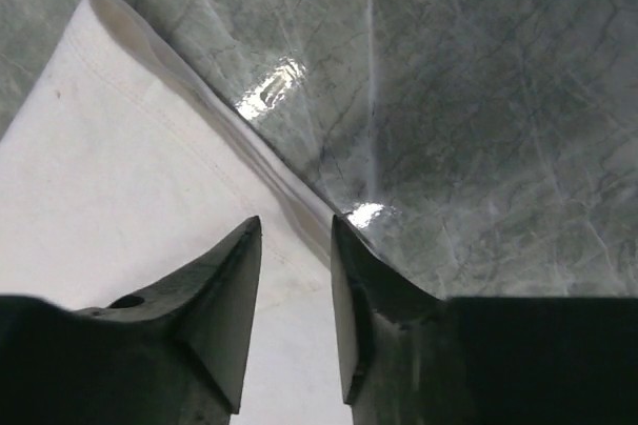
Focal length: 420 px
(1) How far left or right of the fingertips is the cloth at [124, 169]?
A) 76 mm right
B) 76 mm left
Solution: B
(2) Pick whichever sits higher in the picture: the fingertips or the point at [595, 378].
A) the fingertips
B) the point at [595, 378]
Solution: A
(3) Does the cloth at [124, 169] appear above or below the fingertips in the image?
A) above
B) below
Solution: A
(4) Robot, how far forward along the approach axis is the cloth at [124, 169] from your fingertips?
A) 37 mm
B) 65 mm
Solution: A
